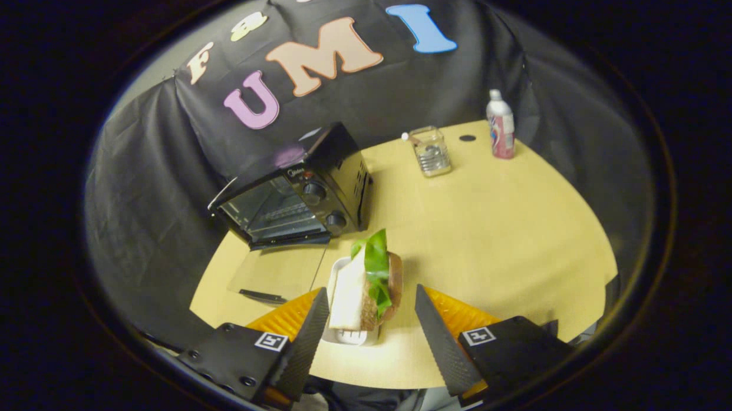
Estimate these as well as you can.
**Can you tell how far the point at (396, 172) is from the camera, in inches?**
Approx. 20.3 inches.

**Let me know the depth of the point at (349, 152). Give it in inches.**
Approx. 16.3 inches.

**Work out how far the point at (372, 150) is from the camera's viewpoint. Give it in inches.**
Approx. 28.0 inches.

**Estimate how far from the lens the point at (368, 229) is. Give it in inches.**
Approx. 15.3 inches.

